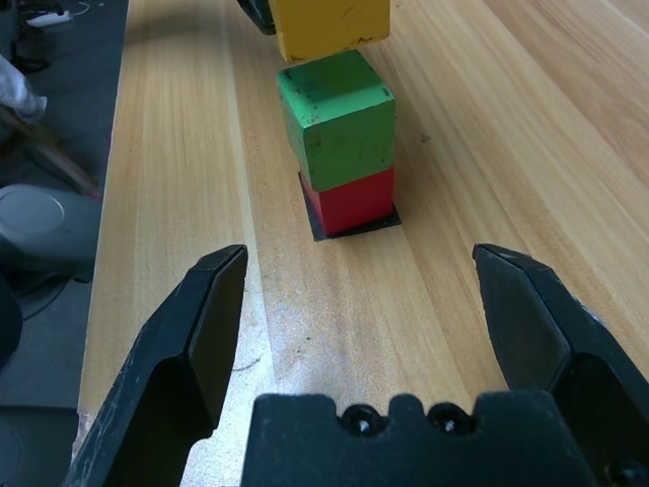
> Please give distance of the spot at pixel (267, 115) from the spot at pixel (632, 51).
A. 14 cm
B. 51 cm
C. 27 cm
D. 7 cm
C
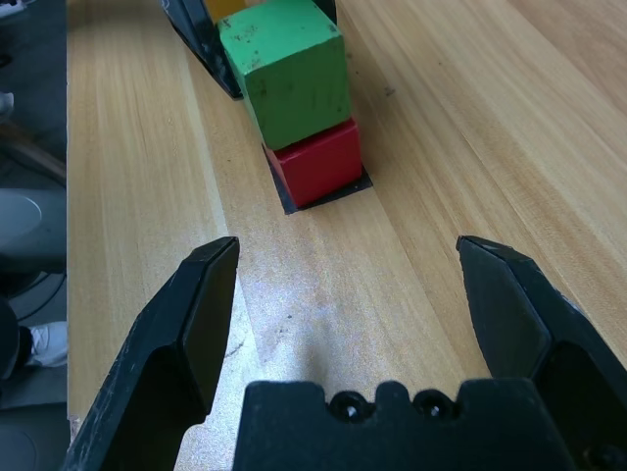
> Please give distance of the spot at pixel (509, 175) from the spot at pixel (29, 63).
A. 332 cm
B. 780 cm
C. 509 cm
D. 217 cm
D
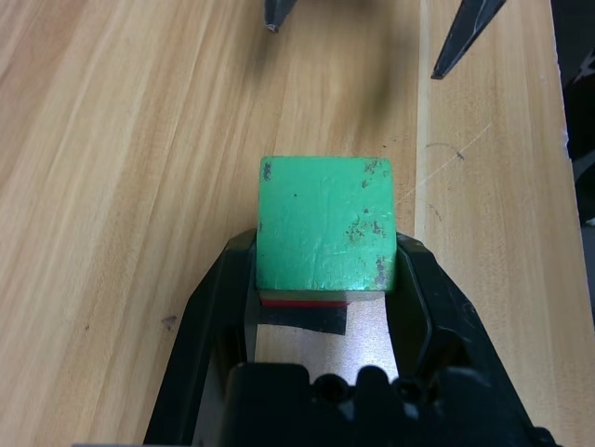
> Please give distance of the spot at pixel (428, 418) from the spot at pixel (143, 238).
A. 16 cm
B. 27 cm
A
